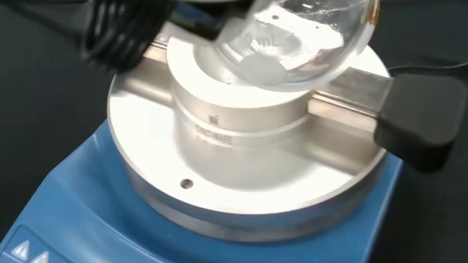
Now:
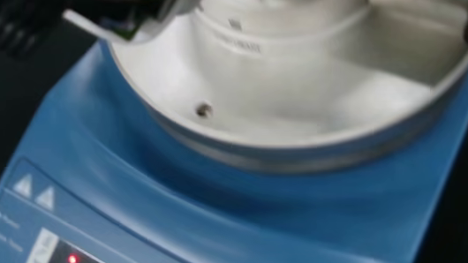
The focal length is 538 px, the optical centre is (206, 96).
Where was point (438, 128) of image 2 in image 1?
[360, 213]
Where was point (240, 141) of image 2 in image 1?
[214, 208]
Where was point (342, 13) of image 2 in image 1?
[291, 117]
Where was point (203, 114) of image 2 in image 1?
[186, 187]
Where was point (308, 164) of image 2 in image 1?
[263, 233]
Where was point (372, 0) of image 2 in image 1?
[310, 109]
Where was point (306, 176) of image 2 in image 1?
[261, 246]
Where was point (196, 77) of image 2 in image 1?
[181, 159]
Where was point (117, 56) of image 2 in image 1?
[118, 138]
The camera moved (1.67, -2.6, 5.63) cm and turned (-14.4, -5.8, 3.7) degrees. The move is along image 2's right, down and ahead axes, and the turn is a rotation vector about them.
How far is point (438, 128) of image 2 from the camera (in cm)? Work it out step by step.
In image 1: (360, 213)
Lens distortion: small
With the camera's turn undone = (360, 213) rotated by (14.4, 5.8, -3.7) degrees = (420, 66)
Parallax in y = 66 - 128 = -62 px
Pixels from centre = 66 - 96 = -30 px
Depth = (focal length * move down - pixels from centre * move ahead) / parallax = (538 * (-2.6) - (-30) * 5.63) / (-62) = (-1398.8 - (-168.9)) / (-62) = -1229.9 / (-62) = 19.8 cm
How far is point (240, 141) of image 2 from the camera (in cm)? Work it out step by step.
In image 1: (214, 208)
Lens distortion: small
With the camera's turn undone = (214, 208) rotated by (14.4, 5.8, -3.7) degrees = (271, 69)
Parallax in y = 69 - 141 = -72 px
Pixels from centre = 69 - 96 = -27 px
Depth = (focal length * move down - pixels from centre * move ahead) / parallax = (538 * (-2.6) - (-27) * 5.63) / (-72) = (-1398.8 - (-152.01)) / (-72) = -1246.79 / (-72) = 17.3 cm
